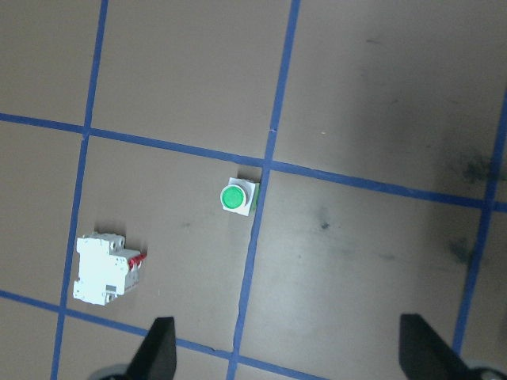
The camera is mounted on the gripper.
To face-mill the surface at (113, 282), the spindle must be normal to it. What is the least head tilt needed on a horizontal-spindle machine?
84 degrees
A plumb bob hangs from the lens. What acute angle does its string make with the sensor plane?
79 degrees
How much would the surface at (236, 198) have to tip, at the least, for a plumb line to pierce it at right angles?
6 degrees
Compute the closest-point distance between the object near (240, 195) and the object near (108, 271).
13.4 cm
